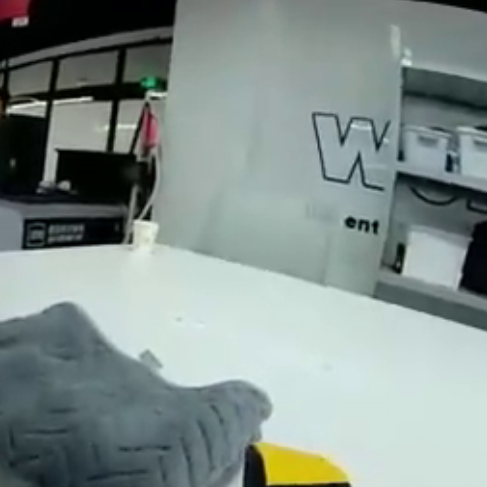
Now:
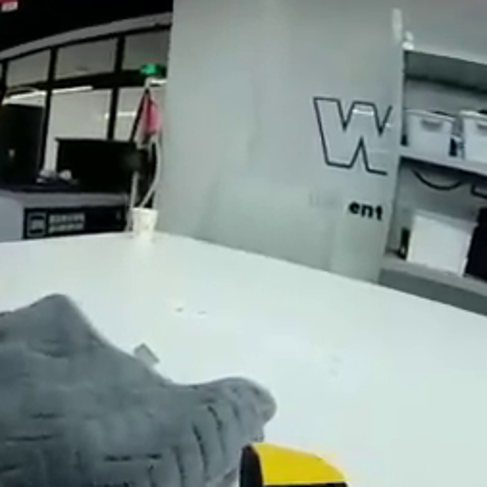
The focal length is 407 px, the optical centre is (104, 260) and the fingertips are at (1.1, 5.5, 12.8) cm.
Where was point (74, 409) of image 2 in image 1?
[87, 405]
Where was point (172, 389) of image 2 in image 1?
[176, 391]
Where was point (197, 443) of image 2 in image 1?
[202, 437]
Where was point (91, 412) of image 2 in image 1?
[103, 409]
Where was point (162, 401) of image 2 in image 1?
[168, 400]
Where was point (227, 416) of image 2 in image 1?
[229, 414]
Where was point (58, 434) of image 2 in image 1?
[74, 428]
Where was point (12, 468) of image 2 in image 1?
[33, 458]
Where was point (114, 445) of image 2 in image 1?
[126, 438]
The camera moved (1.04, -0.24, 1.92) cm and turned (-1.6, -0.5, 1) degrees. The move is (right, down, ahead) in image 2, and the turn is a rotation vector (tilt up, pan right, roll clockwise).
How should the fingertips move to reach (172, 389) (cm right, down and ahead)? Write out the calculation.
Same point in image 1: (176, 391)
Lens distortion: small
Without the rotation = (176, 391) rotated by (1.6, 0.5, -1) degrees = (181, 377)
Shift in y = 377 - 389 = -12 px
Pixels from centre = 377 - 260 = 117 px
Depth = (focal length · move down - pixels from centre · move ahead) / shift = (407 · (-0.24) - 117 · 1.92) / (-12) = (-97.68 - 224.64) / (-12) = -322.32 / (-12) = 26.9 cm
Right of the camera ≈ 4.7 cm
Down from the camera ≈ 9.0 cm
From the fingertips = (right, down, depth) - fingertips = (4.7, 9.0, 26.9) - (1.1, 5.5, 12.8) = (3.6, 3.5, 14.1) cm
Is that point where the fingertips would close? no
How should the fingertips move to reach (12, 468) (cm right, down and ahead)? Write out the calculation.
Same point in image 1: (33, 458)
Lens distortion: too large to triangulate
Estimated depth ≈ 17.5 cm
Right of the camera ≈ -4.5 cm
Down from the camera ≈ 10.1 cm
From the fingertips = (right, down, depth) - fingertips = (-4.5, 10.1, 17.5) - (1.1, 5.5, 12.8) = (-5.6, 4.6, 4.7) cm
Is that point where the fingertips would close? no
